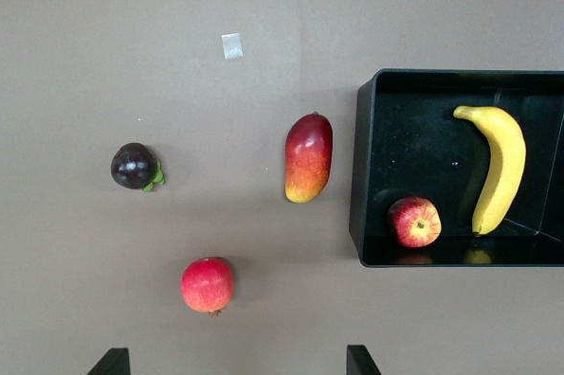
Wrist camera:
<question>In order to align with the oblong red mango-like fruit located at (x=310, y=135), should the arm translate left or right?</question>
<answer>Right.</answer>
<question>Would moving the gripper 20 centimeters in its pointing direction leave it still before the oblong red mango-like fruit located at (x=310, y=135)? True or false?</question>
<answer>True</answer>
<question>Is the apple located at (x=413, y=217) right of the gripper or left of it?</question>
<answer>Right.</answer>
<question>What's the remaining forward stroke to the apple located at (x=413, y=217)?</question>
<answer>Looks like 0.33 meters.</answer>
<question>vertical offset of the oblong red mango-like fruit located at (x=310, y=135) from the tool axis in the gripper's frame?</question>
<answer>Move 0.14 meters up.</answer>
